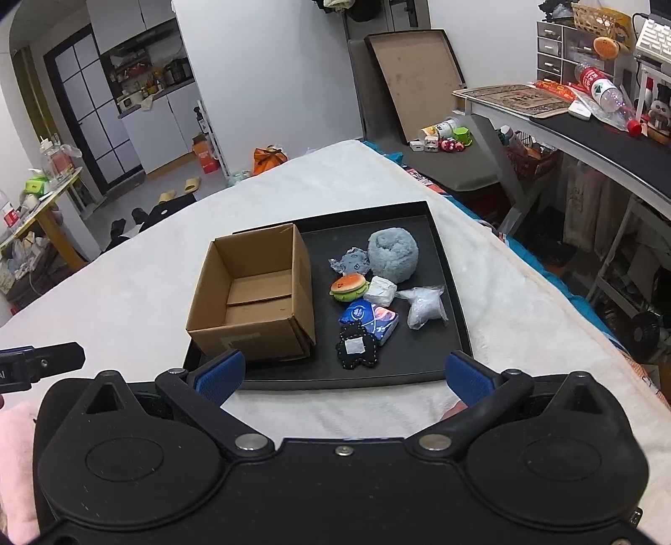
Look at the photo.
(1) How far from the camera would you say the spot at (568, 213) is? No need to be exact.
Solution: 62 centimetres
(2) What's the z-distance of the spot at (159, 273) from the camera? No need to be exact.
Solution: 63 centimetres
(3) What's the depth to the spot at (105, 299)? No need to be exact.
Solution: 61 centimetres
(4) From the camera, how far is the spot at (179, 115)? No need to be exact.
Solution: 218 centimetres
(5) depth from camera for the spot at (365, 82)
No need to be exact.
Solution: 85 centimetres
